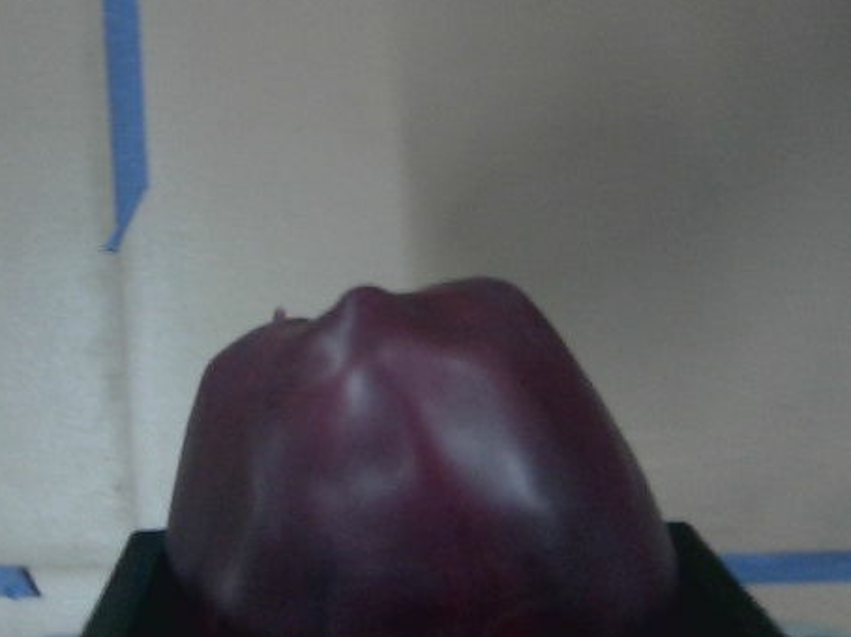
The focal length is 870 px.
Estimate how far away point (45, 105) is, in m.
0.241
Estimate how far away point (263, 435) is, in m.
0.166
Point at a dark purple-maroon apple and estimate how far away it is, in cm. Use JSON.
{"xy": [422, 495], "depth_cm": 15.6}
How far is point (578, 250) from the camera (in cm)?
23.8
